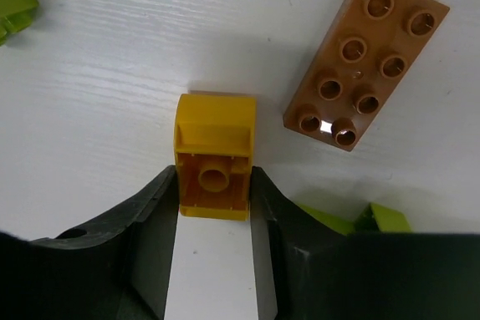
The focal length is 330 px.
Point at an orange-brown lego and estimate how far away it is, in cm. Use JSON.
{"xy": [384, 24], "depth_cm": 11.2}
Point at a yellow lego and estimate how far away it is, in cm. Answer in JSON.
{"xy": [215, 125], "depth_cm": 12.7}
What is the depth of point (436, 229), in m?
0.17
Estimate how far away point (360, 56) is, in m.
0.12
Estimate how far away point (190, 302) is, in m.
0.22
